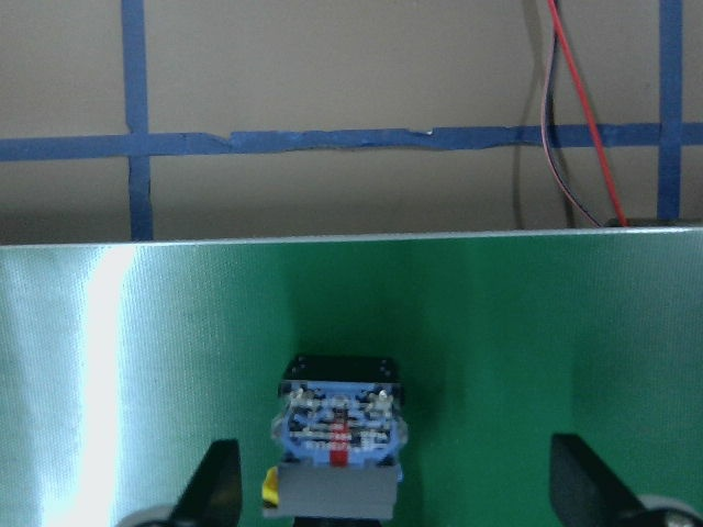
Tell me the distance from the viewpoint to point (x=31, y=36). I need it in cm.

Approximately 22.5 cm.

For this image, determine the depth of point (x=528, y=104). I need it in cm.

Approximately 22.6 cm.

From where this photo was taken, how far away is point (x=412, y=27), in cm?

Approximately 22.3 cm.

